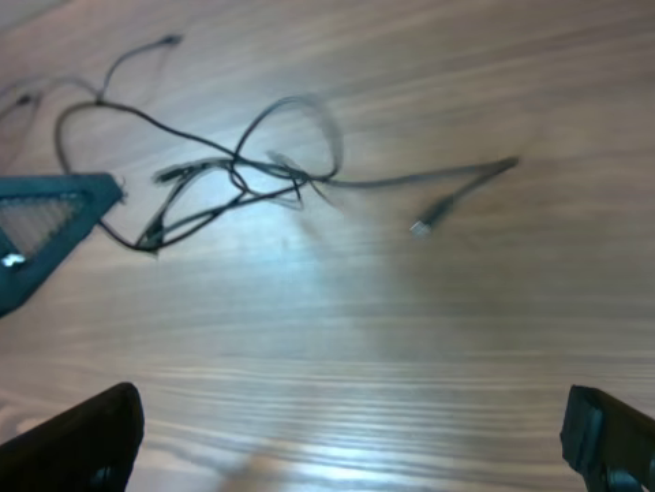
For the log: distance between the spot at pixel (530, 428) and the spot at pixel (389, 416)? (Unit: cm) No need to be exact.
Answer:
around 14 cm
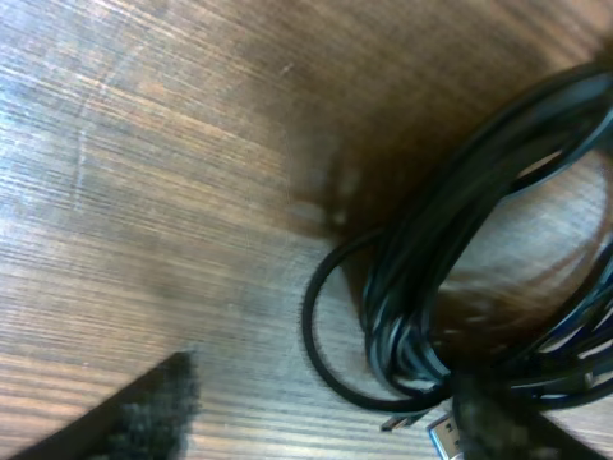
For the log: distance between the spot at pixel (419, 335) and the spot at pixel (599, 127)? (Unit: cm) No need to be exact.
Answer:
around 6 cm
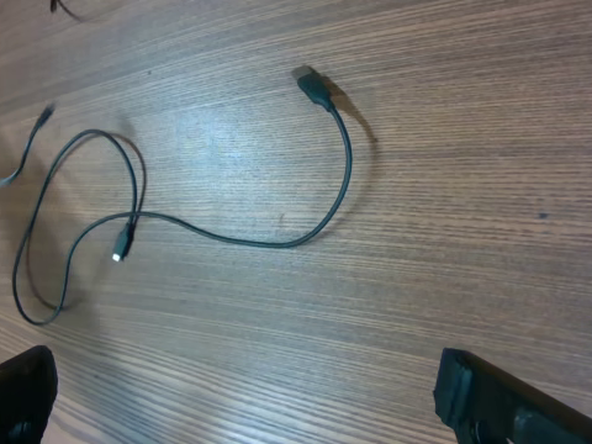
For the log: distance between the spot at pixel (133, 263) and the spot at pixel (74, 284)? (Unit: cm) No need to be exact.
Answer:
around 9 cm
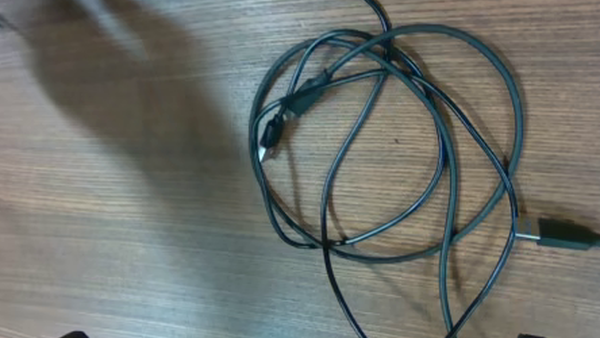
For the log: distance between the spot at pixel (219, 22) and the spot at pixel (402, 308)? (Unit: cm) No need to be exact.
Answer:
around 21 cm
